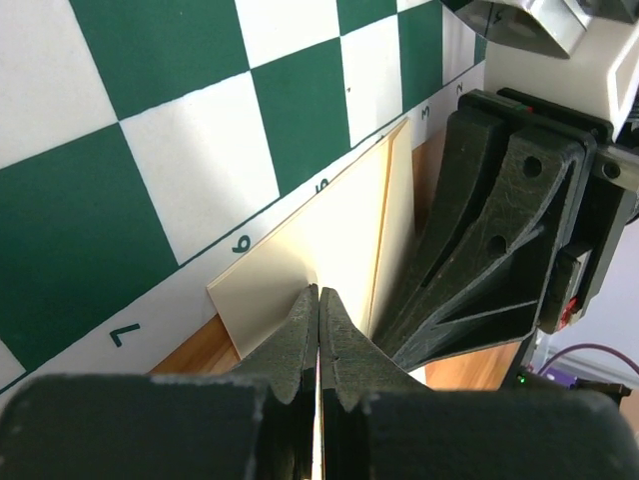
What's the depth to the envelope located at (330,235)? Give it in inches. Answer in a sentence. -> From the look of it, the envelope located at (330,235) is 6.0 inches from the camera.
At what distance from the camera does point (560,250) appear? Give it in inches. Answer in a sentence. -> Point (560,250) has a depth from the camera of 6.9 inches.
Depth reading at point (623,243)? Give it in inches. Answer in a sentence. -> The depth of point (623,243) is 27.6 inches.
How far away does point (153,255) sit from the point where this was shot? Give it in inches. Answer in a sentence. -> The camera sees point (153,255) at a depth of 3.9 inches.
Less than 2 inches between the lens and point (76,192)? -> Nope
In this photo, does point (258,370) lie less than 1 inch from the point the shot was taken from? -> Nope
